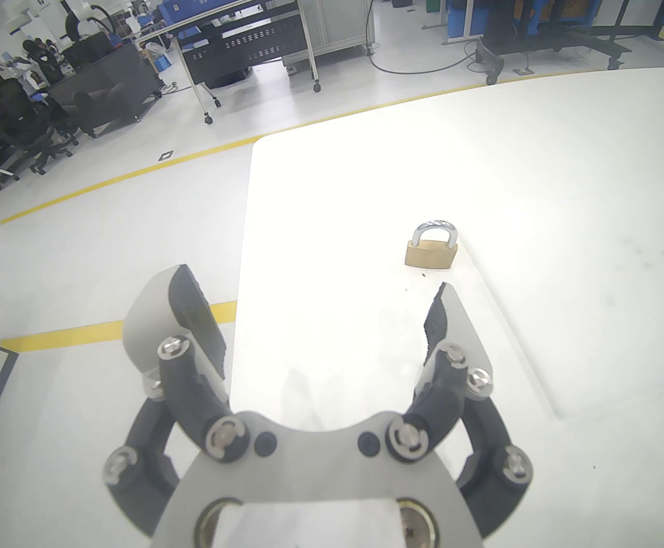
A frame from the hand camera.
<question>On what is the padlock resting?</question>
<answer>The padlock is resting on a white table.</answer>
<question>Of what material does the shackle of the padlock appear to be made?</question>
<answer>The shackle appears to be made of shiny metal.</answer>
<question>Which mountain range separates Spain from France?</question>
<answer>The Pyrenees</answer>
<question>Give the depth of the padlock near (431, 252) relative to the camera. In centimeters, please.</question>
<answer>23.7</answer>
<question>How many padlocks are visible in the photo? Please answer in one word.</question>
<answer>One</answer>
